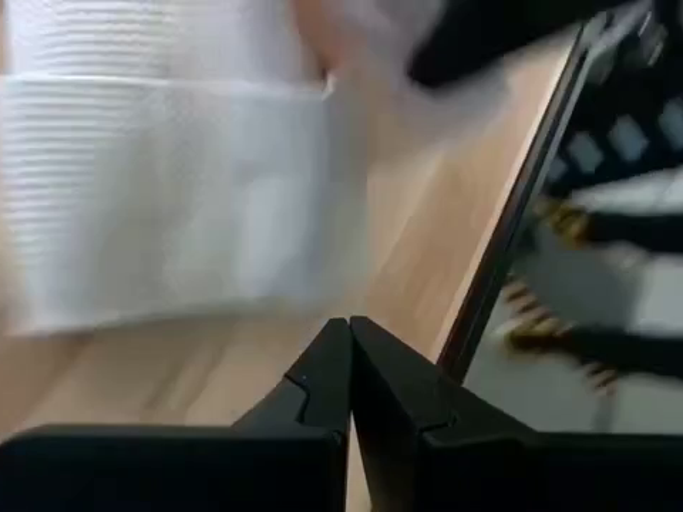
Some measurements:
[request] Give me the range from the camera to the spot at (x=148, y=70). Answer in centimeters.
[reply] 13.1 centimeters.
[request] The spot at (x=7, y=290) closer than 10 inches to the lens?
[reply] Yes.
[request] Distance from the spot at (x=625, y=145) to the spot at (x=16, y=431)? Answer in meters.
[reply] 0.565 meters.
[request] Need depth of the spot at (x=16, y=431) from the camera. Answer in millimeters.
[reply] 132 millimeters.
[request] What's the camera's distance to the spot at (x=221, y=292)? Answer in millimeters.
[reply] 157 millimeters.
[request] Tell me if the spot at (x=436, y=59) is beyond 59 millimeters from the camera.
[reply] Yes.
